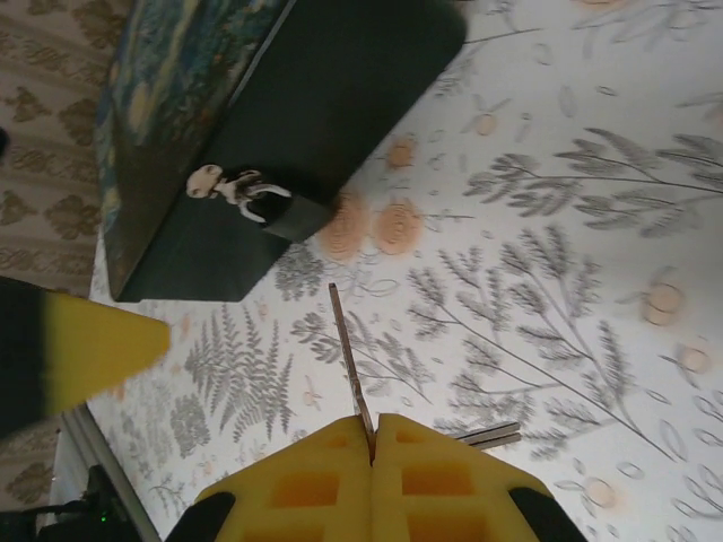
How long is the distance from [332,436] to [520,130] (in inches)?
5.91

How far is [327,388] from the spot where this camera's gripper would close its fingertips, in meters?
0.163

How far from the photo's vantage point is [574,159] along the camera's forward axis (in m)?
0.164

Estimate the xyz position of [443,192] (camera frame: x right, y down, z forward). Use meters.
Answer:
(0.037, -0.036, 0.205)

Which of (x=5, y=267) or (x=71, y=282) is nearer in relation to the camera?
(x=5, y=267)

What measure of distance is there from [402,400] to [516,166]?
11.9 cm

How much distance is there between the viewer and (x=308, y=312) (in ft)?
0.882

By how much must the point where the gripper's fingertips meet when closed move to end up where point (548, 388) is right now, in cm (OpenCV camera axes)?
(6.8, 0.9, 7.1)

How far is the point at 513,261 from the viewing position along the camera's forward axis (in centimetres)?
17.8

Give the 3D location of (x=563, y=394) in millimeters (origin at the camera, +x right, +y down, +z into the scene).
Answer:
(73, 45, 160)

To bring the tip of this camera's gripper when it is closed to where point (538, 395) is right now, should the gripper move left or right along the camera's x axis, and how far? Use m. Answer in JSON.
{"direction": "right", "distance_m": 0.065}

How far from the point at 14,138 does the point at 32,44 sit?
0.127 meters

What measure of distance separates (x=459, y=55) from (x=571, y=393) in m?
0.155

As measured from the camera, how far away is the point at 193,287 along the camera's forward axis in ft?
0.919

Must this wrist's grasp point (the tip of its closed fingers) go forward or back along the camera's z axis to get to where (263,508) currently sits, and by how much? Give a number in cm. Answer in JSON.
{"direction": "back", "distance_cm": 3.4}

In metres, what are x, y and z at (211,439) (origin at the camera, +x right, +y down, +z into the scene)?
(-0.119, 0.132, 0.341)

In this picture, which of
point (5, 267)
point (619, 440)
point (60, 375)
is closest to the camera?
point (60, 375)

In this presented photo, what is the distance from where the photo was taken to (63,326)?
12.5cm

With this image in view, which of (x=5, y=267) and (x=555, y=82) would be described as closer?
(x=555, y=82)

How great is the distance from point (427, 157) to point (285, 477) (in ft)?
0.570

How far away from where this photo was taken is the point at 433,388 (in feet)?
0.659

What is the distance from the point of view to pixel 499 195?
0.606ft

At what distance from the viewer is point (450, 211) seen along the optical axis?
7.95 inches

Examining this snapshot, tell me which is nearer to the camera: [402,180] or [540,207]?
[540,207]

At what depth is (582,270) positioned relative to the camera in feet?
0.523

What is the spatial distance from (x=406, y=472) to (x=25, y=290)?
11.6cm

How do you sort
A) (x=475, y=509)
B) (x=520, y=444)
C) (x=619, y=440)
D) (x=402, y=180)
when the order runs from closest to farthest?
1. (x=475, y=509)
2. (x=619, y=440)
3. (x=520, y=444)
4. (x=402, y=180)
